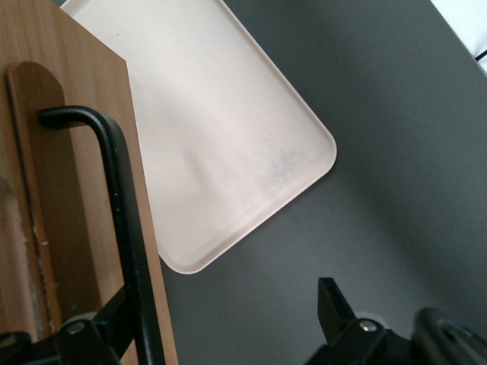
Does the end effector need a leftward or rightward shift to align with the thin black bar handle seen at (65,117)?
Looks like left.
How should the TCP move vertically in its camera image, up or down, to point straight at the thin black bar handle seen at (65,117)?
Up.
